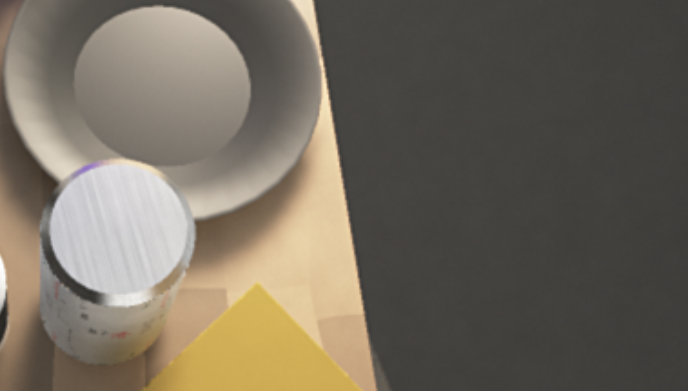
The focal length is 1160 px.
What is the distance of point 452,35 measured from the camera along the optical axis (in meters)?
1.735

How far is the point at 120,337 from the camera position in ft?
1.751

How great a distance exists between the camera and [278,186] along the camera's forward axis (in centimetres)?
64.7

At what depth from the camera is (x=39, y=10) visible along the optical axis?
629mm
